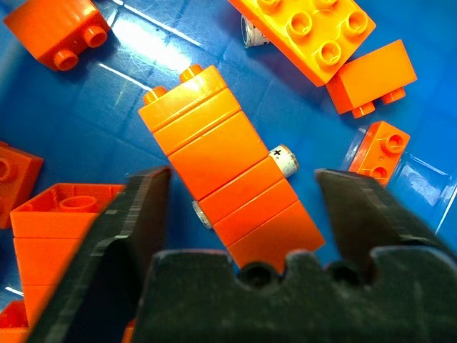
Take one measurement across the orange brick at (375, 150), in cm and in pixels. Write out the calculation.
Physical span ≈ 1.7 cm
Opposite edges: (361, 143), (397, 161)
Span in pixels = √((397 - 361)² + (161 - 143)²) = 40 px
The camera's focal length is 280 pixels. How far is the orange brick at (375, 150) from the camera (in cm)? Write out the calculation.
Depth = focal length × physical span / span in pixels = 280 × 1.7 / 40 = 11.9 cm
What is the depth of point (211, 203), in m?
0.093
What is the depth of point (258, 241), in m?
0.095
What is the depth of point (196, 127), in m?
0.091
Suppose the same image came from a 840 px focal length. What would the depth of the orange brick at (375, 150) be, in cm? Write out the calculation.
Depth = focal length × physical span / span in pixels = 840 × 1.7 / 40 = 35.7 cm
